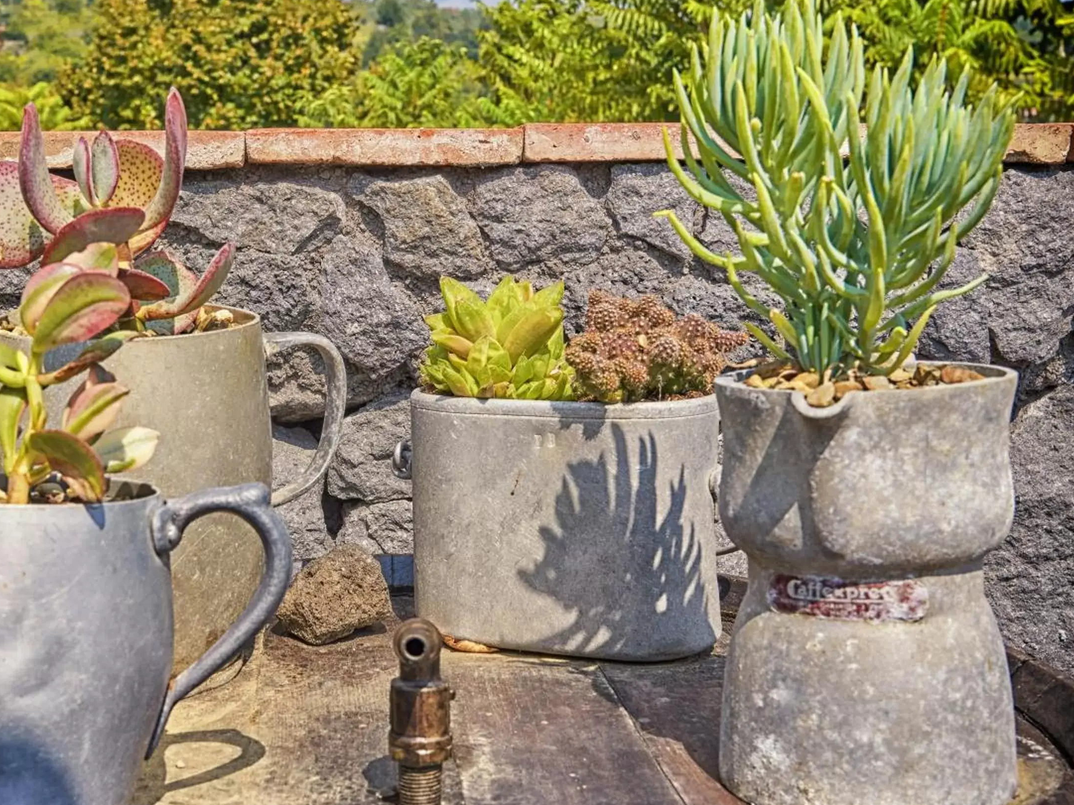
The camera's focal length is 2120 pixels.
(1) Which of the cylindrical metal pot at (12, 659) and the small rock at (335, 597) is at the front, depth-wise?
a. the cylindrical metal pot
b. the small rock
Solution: a
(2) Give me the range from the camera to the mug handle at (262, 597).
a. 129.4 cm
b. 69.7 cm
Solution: b
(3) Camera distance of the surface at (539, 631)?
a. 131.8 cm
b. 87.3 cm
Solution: b
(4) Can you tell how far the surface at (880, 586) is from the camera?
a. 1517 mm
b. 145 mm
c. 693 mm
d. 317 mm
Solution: c
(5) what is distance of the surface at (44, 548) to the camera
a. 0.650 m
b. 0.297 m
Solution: a
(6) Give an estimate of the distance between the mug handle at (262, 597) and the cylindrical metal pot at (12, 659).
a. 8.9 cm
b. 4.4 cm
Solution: a
